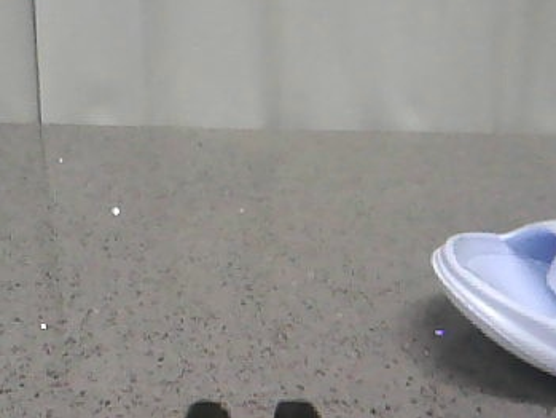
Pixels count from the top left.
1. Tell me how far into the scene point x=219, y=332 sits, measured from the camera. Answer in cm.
32.6
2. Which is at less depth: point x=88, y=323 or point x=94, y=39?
point x=88, y=323
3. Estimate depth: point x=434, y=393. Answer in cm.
29.1
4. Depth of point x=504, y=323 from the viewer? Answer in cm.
29.5
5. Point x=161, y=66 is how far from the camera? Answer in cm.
61.7
